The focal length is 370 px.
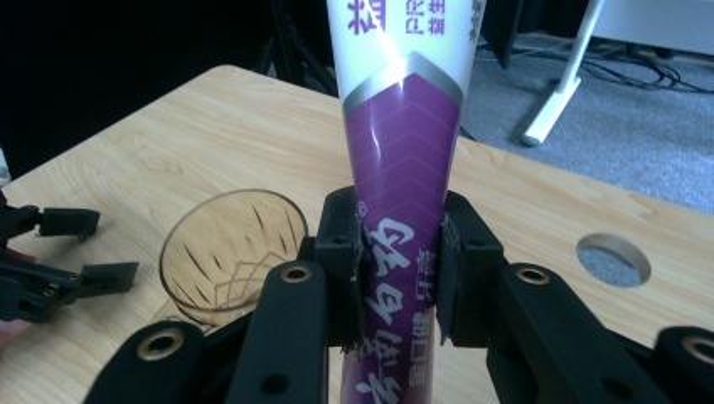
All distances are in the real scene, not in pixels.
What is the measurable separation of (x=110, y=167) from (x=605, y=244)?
498 millimetres

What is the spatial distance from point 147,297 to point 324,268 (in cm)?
27.2

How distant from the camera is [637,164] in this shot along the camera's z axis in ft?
3.86

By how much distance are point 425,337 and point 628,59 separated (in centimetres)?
201.9

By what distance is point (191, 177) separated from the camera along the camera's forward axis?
38.3 centimetres

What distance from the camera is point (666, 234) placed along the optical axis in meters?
0.29

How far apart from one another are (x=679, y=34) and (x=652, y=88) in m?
0.32

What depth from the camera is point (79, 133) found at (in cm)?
107.4

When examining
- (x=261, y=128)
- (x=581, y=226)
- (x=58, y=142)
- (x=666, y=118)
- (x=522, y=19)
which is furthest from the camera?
(x=522, y=19)

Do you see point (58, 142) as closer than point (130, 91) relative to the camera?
Yes

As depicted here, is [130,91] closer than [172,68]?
Yes

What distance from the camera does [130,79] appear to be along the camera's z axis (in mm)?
1135

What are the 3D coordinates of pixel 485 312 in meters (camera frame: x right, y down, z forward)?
(0.028, 0.024, 0.078)

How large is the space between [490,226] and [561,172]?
10.2 centimetres

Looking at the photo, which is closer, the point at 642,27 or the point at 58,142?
the point at 58,142

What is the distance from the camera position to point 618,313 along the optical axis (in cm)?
24.8

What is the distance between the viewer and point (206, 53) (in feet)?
4.34

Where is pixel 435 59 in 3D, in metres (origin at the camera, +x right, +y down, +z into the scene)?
(0.016, -0.029, 0.074)

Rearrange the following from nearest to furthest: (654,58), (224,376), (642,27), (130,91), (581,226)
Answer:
(224,376) < (581,226) < (130,91) < (642,27) < (654,58)

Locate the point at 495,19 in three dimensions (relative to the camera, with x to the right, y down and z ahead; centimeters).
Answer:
(55.3, -72.4, 144.4)

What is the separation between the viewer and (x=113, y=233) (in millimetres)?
339

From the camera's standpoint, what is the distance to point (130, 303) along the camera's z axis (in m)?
0.28

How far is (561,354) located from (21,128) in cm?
129.9
